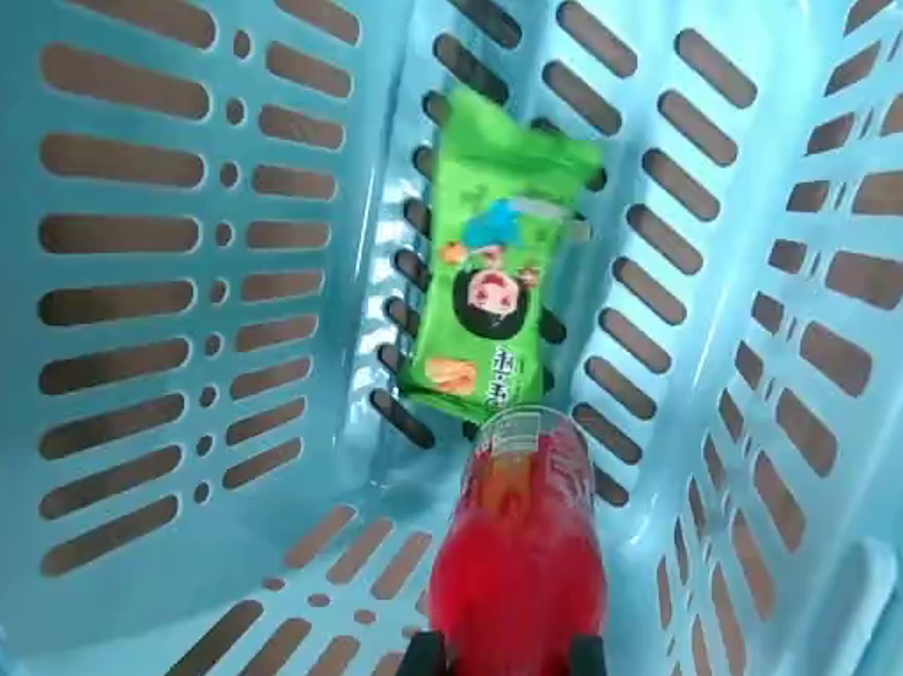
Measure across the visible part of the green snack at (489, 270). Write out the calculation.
Physical span ≈ 11.4 cm
Edges: (454, 413), (525, 128)
Apparent span = √((525 - 454)² + (413 - 128)²) = 294 px
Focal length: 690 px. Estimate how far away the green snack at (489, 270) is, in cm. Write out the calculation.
Depth = focal length · physical span / apparent span = 690 · 11.4 / 294 = 26.8 cm
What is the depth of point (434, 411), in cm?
31.9
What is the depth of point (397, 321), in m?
0.312
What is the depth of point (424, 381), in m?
0.282
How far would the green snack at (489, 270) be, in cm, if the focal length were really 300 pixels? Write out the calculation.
Depth = focal length · physical span / apparent span = 300 · 11.4 / 294 = 11.6 cm
